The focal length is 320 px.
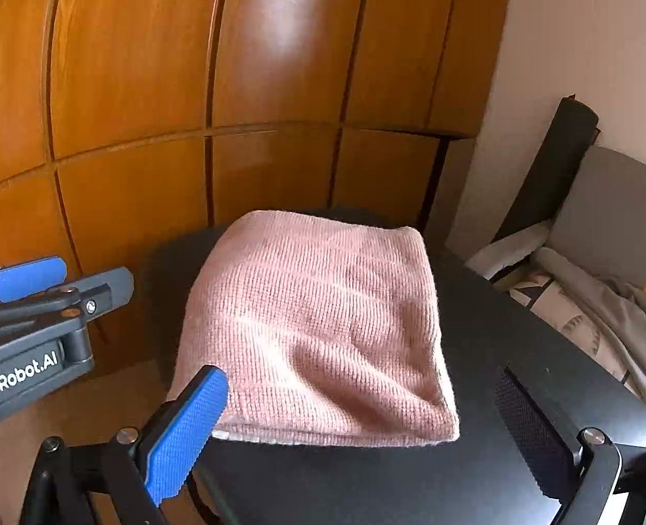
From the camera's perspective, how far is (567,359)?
372 millimetres

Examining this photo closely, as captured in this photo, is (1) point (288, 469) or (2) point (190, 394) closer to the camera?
(2) point (190, 394)

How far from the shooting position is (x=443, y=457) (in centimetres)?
25.1

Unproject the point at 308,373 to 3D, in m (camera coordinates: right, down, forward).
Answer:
(-0.010, 0.075, 0.209)

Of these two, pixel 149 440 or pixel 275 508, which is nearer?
pixel 149 440

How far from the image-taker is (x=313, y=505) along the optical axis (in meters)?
0.209

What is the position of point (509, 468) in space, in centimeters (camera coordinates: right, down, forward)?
(18.4, 21.0, 23.5)

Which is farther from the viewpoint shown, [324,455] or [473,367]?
[473,367]

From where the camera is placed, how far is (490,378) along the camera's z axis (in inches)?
13.39

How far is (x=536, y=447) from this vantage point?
63 mm

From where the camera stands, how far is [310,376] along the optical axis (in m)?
0.208

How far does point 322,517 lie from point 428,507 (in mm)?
92

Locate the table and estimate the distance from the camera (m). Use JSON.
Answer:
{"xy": [386, 506], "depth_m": 0.210}

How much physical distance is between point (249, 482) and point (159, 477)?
0.694 feet

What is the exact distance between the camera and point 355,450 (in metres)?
0.258

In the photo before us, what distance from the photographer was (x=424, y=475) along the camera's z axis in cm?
23.5

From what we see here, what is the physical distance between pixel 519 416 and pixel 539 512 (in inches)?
10.51

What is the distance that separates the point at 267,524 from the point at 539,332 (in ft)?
1.530
